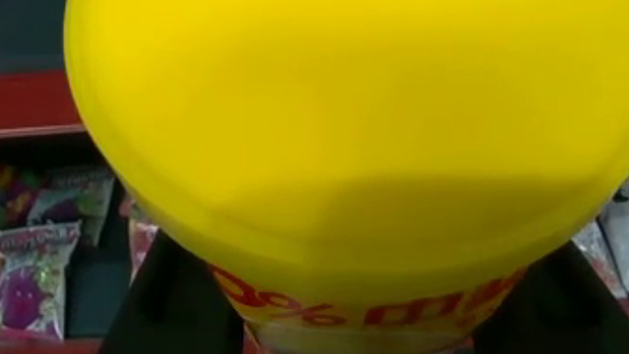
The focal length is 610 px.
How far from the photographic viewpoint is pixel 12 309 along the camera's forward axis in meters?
0.69

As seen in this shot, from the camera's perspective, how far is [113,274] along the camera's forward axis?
73.6 cm

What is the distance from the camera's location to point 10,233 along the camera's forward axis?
2.407 ft

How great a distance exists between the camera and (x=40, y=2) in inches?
15.94

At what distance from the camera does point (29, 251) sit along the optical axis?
2.368 ft

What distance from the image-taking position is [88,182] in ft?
2.66
